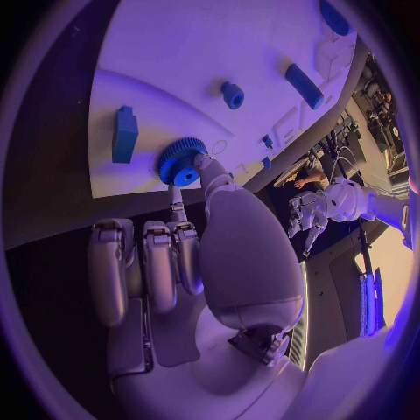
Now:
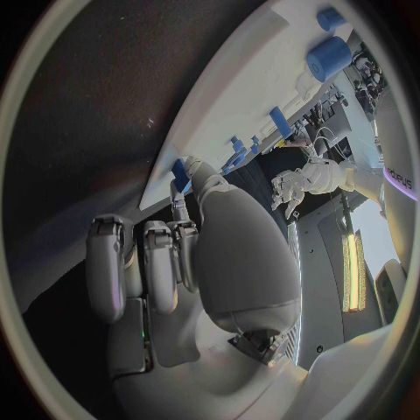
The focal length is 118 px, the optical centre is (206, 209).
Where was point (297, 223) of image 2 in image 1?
[307, 263]
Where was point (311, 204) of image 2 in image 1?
[322, 243]
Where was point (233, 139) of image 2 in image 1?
[226, 88]
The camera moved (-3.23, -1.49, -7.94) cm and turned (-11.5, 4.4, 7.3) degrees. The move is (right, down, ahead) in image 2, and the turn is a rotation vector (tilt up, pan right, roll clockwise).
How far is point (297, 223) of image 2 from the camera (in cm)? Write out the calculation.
Same point in image 1: (307, 263)
Lens distortion: too large to triangulate
Estimated depth ≈ 236.8 cm
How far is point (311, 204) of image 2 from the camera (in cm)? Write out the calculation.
Same point in image 1: (322, 243)
Lens distortion: too large to triangulate
Estimated depth ≈ 222.8 cm
